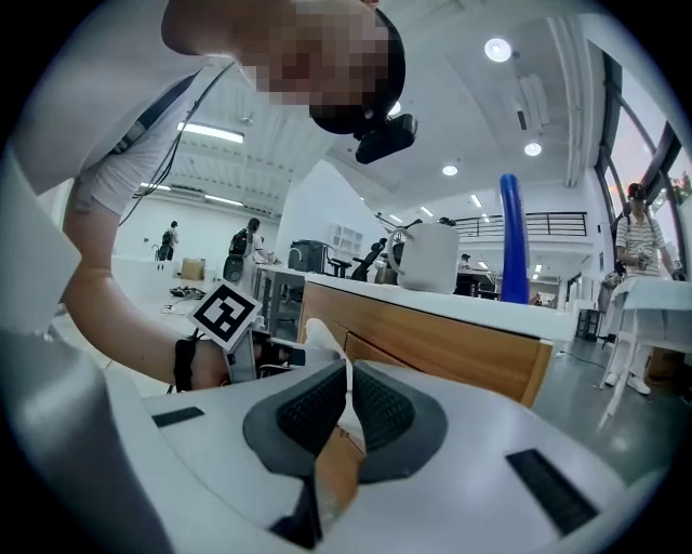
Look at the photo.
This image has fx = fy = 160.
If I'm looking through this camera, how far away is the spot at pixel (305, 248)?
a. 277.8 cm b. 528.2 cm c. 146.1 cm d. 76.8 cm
a. 277.8 cm
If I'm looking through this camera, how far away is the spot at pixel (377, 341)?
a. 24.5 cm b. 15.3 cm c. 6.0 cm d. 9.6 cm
a. 24.5 cm
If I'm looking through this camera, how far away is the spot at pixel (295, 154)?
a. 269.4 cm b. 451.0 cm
a. 269.4 cm
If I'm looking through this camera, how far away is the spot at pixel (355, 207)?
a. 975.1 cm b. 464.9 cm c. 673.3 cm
b. 464.9 cm
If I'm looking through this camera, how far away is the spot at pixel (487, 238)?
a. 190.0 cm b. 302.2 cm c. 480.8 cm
c. 480.8 cm
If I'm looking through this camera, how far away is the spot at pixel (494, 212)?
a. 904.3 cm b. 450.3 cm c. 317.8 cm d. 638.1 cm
b. 450.3 cm
